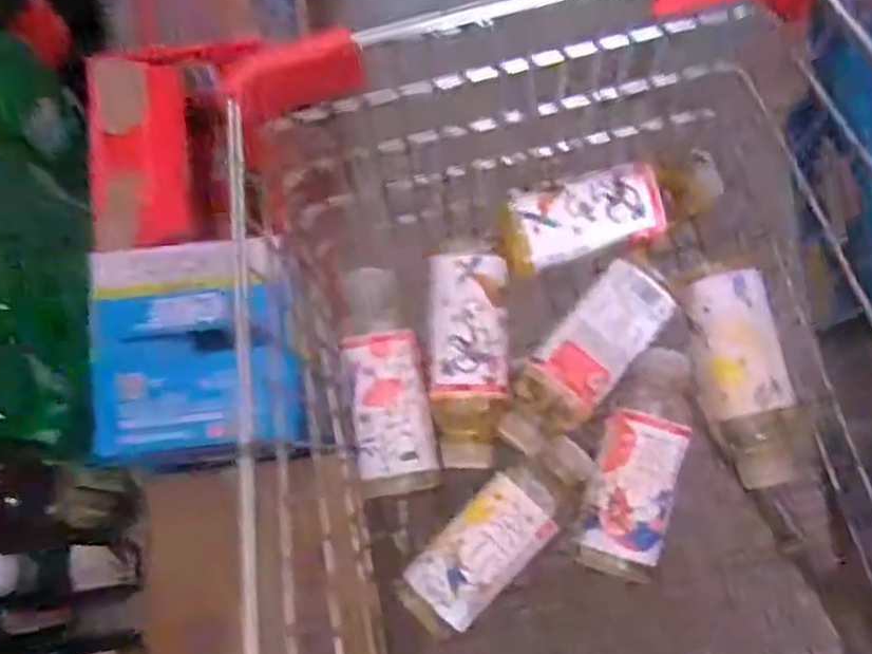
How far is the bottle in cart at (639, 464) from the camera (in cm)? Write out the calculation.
Endpoints: (667, 348), (611, 575)
Actual span ≈ 18.4 cm
Span in the image = √((667 - 611)² + (575 - 348)²) = 234 px
Focal length ≈ 780 px
Distance from the camera = focal length · actual span / span in the image = 780 · 18.4 / 234 = 61.3 cm
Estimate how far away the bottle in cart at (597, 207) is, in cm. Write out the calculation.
Endpoints: (499, 241), (721, 180)
Actual span ≈ 18.8 cm
Span in the image = √((721 - 499)² + (241 - 180)²) = 230 px
Distance from the camera = focal length · actual span / span in the image = 780 · 18.8 / 230 = 63.8 cm
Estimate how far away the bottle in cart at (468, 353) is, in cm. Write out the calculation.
Endpoints: (466, 239), (469, 469)
Actual span ≈ 18.6 cm
Span in the image = √((469 - 466)² + (469 - 239)²) = 230 px
Distance from the camera = focal length · actual span / span in the image = 780 · 18.6 / 230 = 63.1 cm
